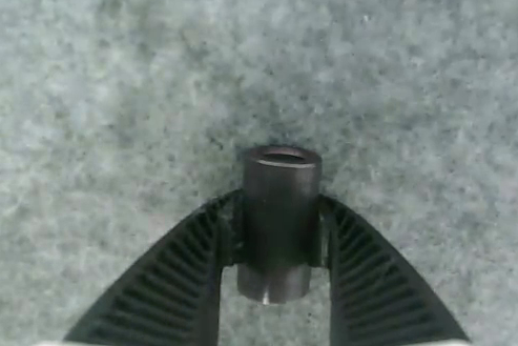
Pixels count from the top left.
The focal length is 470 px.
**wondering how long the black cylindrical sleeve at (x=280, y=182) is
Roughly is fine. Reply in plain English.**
The span of the black cylindrical sleeve at (x=280, y=182) along its longest direction is 4 cm.

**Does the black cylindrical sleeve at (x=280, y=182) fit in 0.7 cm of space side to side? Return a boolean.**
False

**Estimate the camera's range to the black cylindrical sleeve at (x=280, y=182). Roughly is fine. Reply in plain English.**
From the lens, the black cylindrical sleeve at (x=280, y=182) is about 11 cm away.

